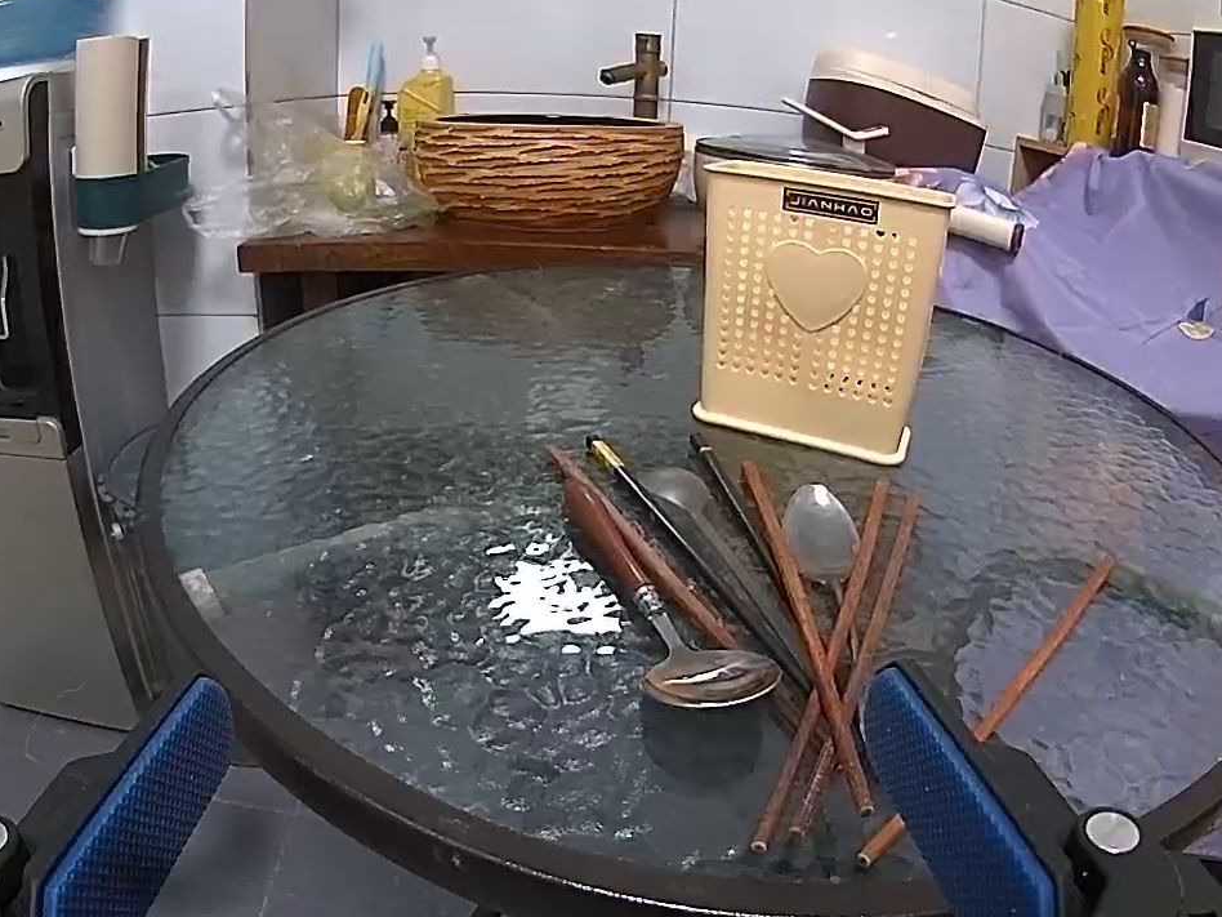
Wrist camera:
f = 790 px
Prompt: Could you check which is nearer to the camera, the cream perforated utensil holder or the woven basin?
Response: The cream perforated utensil holder is closer.

